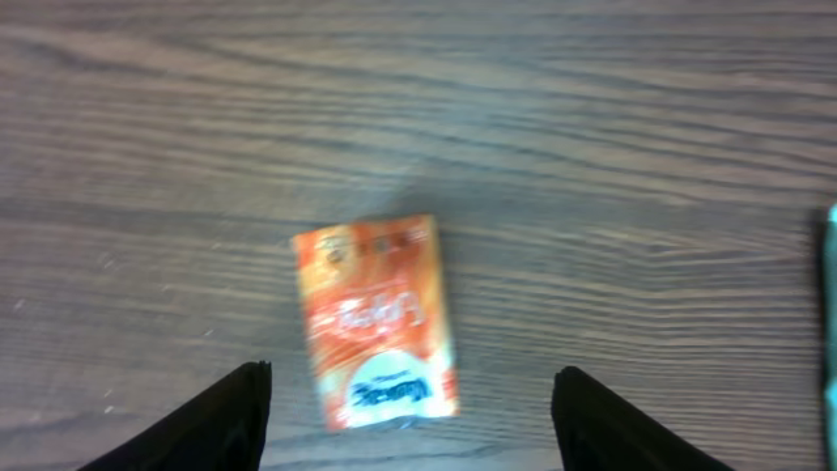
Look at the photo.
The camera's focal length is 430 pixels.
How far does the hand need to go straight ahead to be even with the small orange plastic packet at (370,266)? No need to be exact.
About 6 cm along the axis.

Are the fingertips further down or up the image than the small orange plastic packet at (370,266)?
In the image, the fingertips appear further down.

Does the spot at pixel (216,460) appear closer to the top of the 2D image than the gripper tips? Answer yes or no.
No.

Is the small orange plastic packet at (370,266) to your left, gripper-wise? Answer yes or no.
yes

